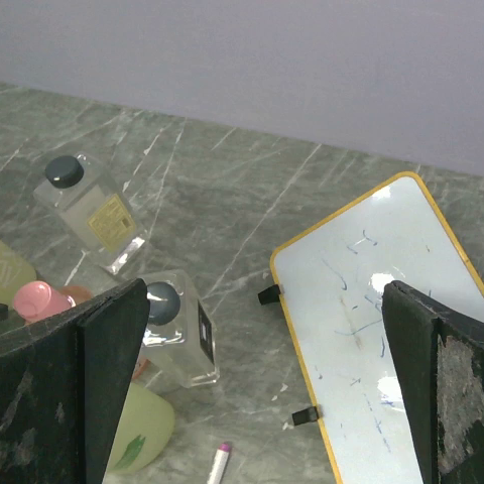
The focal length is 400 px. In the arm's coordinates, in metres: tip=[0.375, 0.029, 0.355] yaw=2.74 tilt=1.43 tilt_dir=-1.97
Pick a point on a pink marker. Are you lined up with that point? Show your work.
Pink marker: pixel (222, 456)
Where the gripper would land if it went straight down: (289, 413)
Gap right in the image ~ -0.072 m
Gap up in the image ~ -0.043 m
Image right, in the arm's axes = (cos(yaw), sin(yaw)) = (cos(2.74), sin(2.74)) = (-0.920, 0.391)
Image up, in the arm's axes = (-sin(yaw), cos(yaw)) = (-0.391, -0.920)
Move = gap right * image right + gap up * image up = -0.072 * (-0.920, 0.391) + (-0.043) * (-0.391, -0.920) = (0.083, 0.011) m
Target = tip + move = (0.375, 0.029) + (0.083, 0.011) = (0.458, 0.040) m
Distance to move = sqrt(0.083**2 + 0.011**2) = 0.084 m
Lined up (within 0.02 m)? 0.084 >= 0.02, so no
